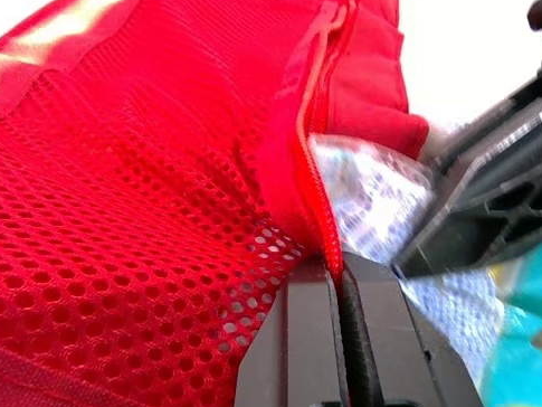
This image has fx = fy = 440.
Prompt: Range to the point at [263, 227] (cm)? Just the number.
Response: 11.6

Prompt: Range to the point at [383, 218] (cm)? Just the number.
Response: 10.3

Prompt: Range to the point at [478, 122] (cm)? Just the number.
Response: 12.0

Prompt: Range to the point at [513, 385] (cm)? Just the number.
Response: 9.7

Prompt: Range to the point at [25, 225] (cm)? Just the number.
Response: 9.1

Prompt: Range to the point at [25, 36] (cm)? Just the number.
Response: 16.5

